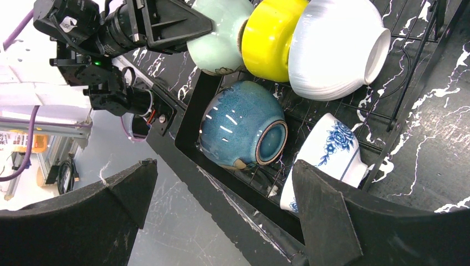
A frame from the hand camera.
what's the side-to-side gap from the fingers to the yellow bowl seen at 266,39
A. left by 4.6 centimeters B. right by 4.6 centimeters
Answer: B.
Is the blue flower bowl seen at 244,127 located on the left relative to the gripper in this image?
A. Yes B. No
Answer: B.
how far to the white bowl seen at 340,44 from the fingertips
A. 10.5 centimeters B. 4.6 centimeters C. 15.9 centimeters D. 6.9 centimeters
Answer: C.
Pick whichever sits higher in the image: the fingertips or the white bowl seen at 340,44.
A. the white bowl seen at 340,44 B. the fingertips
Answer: A.
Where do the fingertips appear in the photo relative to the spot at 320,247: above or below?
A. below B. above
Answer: B.
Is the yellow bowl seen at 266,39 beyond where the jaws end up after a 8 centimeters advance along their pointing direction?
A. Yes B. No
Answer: A.
